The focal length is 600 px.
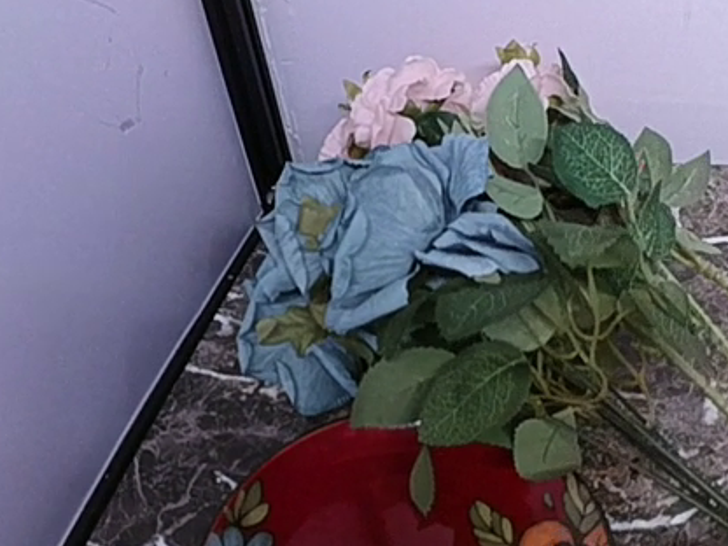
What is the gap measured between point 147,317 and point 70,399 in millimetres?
92

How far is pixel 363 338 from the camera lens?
0.872ft

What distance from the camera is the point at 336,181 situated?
10.54 inches

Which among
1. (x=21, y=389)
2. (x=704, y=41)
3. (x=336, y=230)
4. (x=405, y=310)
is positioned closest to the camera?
(x=405, y=310)

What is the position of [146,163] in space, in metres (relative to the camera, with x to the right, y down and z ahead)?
(-0.146, -0.074, 0.382)

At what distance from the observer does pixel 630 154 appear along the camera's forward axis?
0.247m

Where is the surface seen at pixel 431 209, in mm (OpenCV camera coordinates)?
(28, -26, 245)

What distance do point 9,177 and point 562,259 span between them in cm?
26.5

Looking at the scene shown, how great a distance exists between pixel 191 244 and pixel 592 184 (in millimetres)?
296

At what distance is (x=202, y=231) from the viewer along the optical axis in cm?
45.1

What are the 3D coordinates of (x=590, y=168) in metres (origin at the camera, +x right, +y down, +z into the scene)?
(0.103, -0.047, 0.257)

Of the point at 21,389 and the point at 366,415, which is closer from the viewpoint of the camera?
the point at 366,415

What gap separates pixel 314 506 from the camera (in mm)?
235

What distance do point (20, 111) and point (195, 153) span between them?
0.179 metres

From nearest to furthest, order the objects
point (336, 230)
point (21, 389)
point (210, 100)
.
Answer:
point (336, 230) → point (21, 389) → point (210, 100)

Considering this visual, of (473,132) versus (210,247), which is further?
(210,247)

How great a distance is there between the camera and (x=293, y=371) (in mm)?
268

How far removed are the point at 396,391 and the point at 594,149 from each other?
0.141m

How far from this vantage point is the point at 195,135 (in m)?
0.442

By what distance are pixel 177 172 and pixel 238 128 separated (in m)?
0.105

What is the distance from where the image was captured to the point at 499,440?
0.216 meters

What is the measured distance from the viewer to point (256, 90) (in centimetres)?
48.7

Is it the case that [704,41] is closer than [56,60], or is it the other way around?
[56,60]
